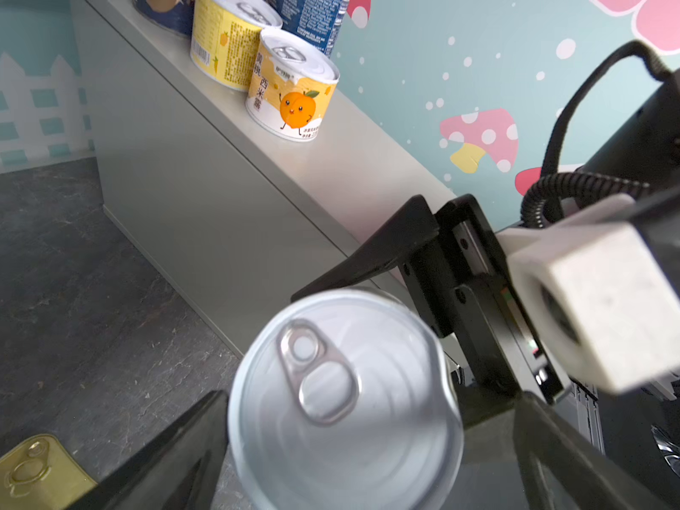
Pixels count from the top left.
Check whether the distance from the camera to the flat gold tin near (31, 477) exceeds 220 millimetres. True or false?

true

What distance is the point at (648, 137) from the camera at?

116 millimetres

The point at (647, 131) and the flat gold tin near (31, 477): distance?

547 millimetres

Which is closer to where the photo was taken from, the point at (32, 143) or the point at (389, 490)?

the point at (389, 490)

